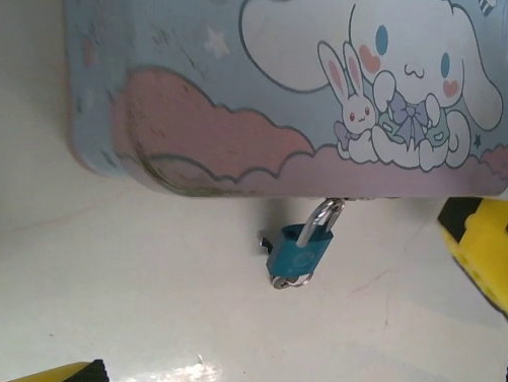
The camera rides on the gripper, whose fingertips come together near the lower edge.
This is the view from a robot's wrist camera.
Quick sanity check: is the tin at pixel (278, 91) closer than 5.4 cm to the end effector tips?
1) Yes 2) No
2)
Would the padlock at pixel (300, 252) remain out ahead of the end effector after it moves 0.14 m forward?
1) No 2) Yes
1)
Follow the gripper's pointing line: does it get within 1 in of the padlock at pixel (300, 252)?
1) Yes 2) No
1)
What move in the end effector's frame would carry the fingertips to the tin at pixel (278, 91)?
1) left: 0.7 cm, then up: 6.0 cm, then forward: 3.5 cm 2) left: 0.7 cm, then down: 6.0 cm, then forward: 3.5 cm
1)
